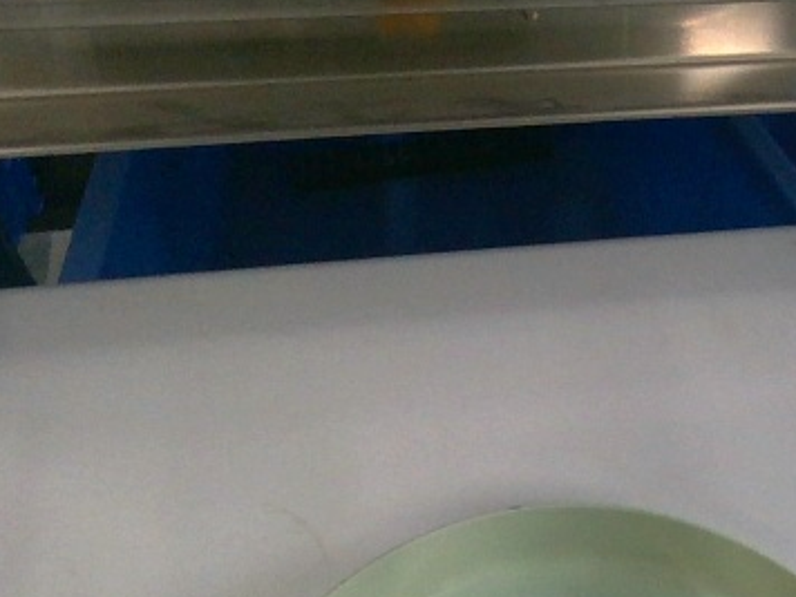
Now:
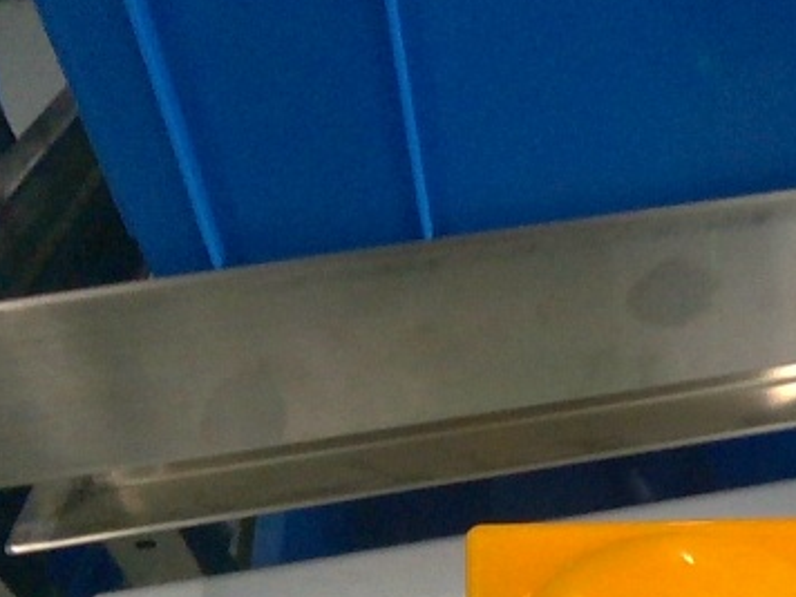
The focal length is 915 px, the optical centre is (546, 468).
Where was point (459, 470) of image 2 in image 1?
[326, 124]
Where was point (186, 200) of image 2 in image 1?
out of view
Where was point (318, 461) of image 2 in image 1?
[115, 88]
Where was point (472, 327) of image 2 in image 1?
out of view
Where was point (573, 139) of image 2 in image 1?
out of view
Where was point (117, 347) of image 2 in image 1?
out of view
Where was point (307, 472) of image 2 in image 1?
[98, 104]
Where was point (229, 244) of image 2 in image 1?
out of view
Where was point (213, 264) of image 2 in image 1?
out of view
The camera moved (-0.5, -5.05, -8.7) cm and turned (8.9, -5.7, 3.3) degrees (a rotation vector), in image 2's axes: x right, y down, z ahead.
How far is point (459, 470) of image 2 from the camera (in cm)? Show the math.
Same point in image 1: (326, 124)
Lens distortion: small
Corrected for the turn = (326, 124) rotated by (-8.9, 5.7, -3.3) degrees = (414, 293)
Disparity in y = 293 - 470 = -177 px
Pixels from centre = 293 - 468 = -175 px
Depth = (focal length * move down - pixels from centre * move ahead) / disparity = (915 * (-5.05) - (-175) * (-8.7)) / (-177) = (-4620.75 - 1522.5) / (-177) = -6143.25 / (-177) = 34.7 cm
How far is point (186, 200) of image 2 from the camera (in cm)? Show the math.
Same point in image 1: out of view, so can't triangulate
Depth ≈ 26.8 cm
